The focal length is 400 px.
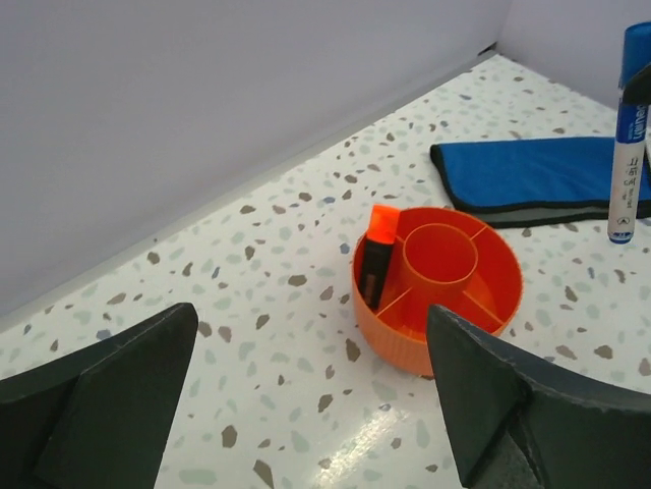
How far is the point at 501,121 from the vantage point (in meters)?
0.634

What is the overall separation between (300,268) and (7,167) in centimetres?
29.5

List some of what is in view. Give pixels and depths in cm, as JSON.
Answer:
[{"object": "blue-capped pen", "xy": [625, 152], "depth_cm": 23.8}, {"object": "blue pouch", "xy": [528, 179], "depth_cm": 54.6}, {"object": "orange highlighter", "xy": [376, 251], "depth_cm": 37.1}]

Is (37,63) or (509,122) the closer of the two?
(37,63)

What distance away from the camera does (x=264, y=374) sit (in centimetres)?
38.9

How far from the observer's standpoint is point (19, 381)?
7.8 centimetres

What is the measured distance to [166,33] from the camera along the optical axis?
373mm

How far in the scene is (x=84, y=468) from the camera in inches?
3.16

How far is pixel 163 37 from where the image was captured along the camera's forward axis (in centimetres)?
37.3

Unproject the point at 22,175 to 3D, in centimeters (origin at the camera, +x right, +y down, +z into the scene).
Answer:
(-28.9, -6.7, 36.7)

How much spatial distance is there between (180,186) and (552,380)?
501mm

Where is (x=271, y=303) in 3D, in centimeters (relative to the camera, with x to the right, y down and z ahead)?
(-6.7, 6.1, 43.6)

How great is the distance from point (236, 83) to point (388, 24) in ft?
0.845

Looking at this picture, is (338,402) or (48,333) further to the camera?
(48,333)

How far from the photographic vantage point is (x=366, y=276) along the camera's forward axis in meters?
0.378

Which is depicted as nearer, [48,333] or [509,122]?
[48,333]

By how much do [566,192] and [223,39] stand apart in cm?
46.9

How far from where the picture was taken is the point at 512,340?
16.29 inches
